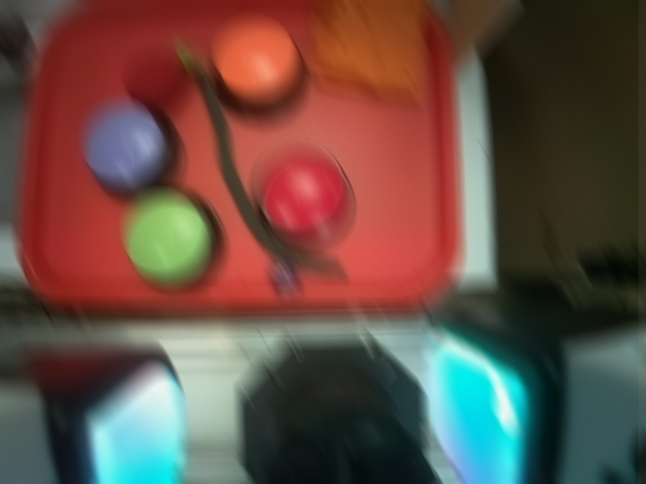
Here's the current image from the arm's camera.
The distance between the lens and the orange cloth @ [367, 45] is 29.5cm.
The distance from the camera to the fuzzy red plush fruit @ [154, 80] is 27.6cm.
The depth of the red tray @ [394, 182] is 30.7cm.
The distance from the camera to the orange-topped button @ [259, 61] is 27.5cm.
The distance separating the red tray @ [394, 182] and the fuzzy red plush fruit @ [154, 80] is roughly 22.9cm.
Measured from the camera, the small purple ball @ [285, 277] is 28.4cm away.
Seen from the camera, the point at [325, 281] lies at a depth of 29.9cm.
